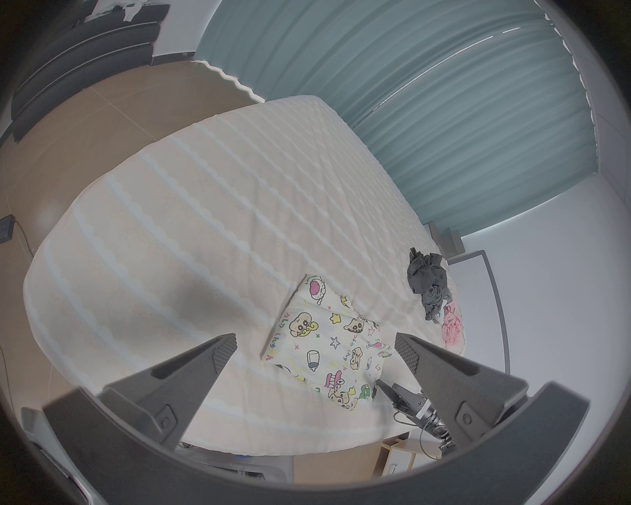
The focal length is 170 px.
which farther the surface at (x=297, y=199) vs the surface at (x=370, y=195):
the surface at (x=370, y=195)
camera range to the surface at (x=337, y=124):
0.85 meters
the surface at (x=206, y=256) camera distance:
0.24 meters
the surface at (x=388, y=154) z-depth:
1.27 meters
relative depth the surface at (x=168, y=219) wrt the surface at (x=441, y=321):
-0.57 meters
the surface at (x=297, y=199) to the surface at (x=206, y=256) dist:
0.26 meters
